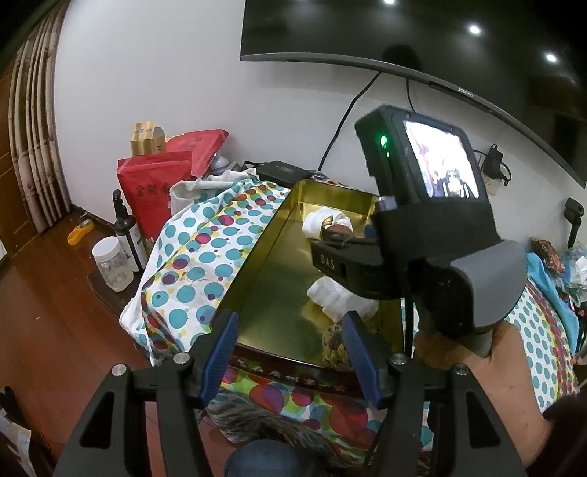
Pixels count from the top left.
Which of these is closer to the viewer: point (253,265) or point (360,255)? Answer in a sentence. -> When point (253,265) and point (360,255) are compared by distance to the camera, the closer is point (360,255).
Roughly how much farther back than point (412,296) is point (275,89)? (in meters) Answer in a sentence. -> Behind point (412,296), at a greater camera distance, sits point (275,89), by 0.37 m.
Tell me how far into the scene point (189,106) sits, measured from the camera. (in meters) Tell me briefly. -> Along the camera's viewing axis, point (189,106) is 0.56 m out.
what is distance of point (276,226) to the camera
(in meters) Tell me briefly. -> Point (276,226) is at a depth of 0.32 m.
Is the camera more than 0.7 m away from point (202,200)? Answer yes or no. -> no
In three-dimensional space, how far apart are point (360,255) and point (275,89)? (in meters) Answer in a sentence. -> A straight line from point (360,255) to point (275,89) would be 0.54 m long.
